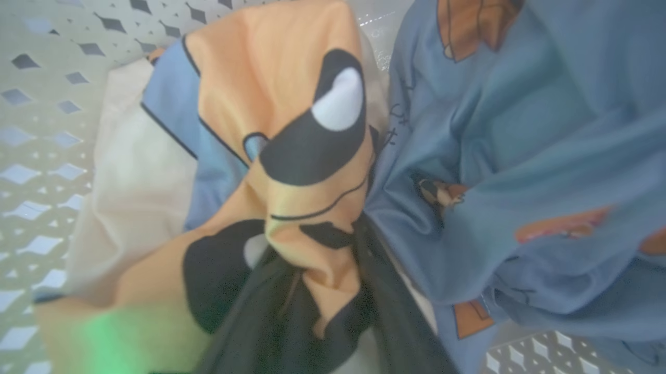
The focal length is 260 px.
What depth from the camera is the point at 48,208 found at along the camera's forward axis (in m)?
0.10

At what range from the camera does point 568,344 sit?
0.11 metres

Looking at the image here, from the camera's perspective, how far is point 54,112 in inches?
3.67

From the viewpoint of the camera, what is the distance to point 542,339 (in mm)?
117

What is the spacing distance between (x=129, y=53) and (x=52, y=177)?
0.196 feet

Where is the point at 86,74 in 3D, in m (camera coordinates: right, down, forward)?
(-0.096, -0.041, 0.096)

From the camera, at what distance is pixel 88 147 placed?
0.365ft

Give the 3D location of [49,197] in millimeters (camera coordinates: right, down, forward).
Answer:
(-113, 7, 97)

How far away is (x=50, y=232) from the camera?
9.5cm

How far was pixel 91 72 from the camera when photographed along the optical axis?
96 millimetres

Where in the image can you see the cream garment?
(292, 130)

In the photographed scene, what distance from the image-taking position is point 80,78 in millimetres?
95
